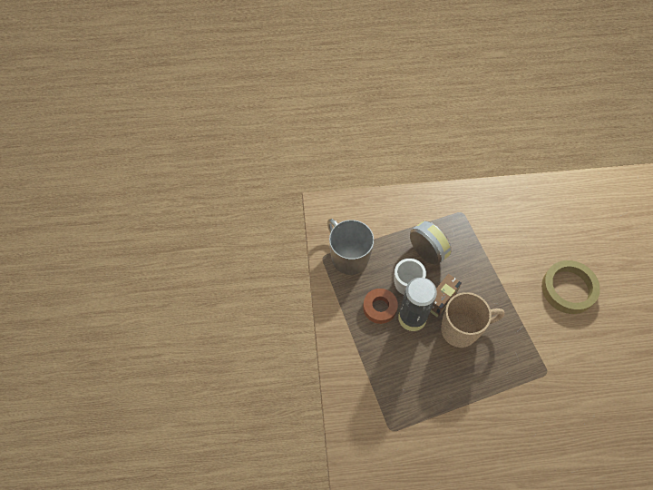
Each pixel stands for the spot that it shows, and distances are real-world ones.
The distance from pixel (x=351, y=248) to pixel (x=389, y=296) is 132 millimetres.
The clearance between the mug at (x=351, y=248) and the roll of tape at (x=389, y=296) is 49 millimetres.
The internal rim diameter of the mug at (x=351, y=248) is 81 millimetres.
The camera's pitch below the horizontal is 62°.
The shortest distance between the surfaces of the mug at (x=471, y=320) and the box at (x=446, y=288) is 8 millimetres.
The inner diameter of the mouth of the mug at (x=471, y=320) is 73 millimetres.
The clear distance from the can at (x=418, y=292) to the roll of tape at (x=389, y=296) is 5 millimetres.
